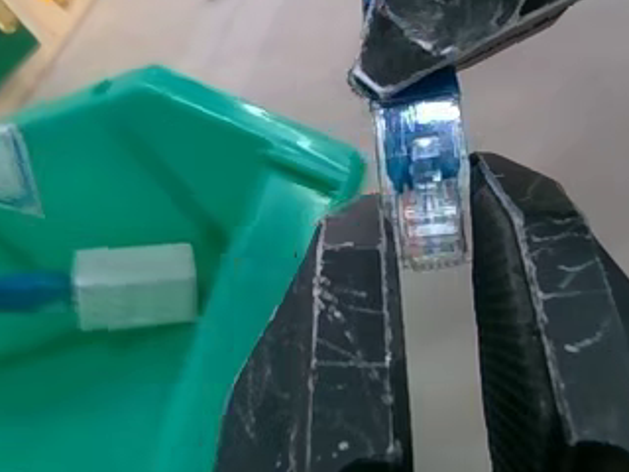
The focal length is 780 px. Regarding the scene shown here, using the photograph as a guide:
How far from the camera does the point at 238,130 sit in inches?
8.07

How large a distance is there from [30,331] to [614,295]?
24.6cm

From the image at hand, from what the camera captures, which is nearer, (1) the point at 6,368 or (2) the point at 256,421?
(2) the point at 256,421

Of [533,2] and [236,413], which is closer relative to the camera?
[236,413]

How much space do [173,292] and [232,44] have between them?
0.17 meters

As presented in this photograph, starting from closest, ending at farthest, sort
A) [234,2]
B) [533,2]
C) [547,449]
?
[547,449]
[533,2]
[234,2]

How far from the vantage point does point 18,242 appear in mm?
275

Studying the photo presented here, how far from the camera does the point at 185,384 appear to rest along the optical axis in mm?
163

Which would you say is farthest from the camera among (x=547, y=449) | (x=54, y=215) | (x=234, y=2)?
(x=234, y=2)

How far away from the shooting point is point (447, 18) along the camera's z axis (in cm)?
9.5

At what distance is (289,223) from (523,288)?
13.2 cm

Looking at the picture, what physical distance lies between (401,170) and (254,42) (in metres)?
0.28

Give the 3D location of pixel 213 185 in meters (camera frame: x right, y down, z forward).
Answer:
(-0.029, -0.015, 0.226)

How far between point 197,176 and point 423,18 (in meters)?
0.14

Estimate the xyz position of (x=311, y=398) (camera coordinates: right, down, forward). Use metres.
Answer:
(0.000, 0.013, 0.062)

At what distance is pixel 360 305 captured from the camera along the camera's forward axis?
7.0 cm

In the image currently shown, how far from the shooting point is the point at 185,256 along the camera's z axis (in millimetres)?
247

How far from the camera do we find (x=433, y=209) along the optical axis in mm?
101

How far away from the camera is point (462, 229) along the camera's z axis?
0.10 meters

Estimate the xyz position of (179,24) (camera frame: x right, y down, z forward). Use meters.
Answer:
(-0.075, -0.118, 0.429)

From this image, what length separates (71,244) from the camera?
26.8 cm
